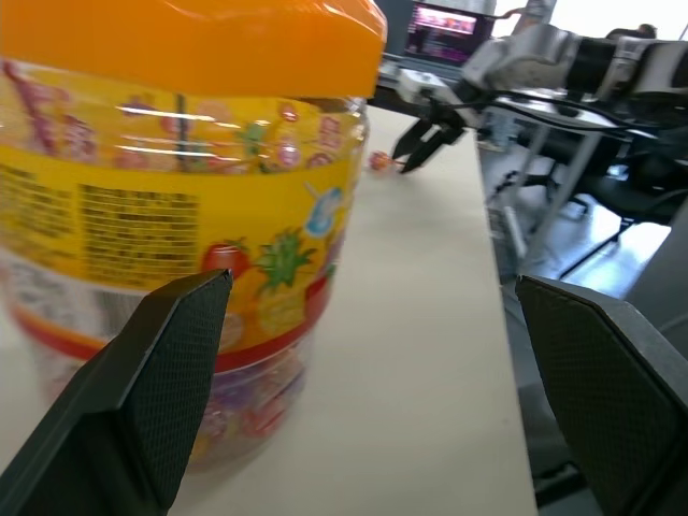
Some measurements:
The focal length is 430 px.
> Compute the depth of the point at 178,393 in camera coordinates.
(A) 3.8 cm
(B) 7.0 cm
B
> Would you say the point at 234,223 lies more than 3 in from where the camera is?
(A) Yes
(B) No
A
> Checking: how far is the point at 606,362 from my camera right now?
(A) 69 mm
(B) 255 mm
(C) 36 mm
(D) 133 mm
A
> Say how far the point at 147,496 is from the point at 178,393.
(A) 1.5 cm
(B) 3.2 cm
A
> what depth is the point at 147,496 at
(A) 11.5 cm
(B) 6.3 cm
B
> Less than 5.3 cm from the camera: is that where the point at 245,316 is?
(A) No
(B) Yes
A
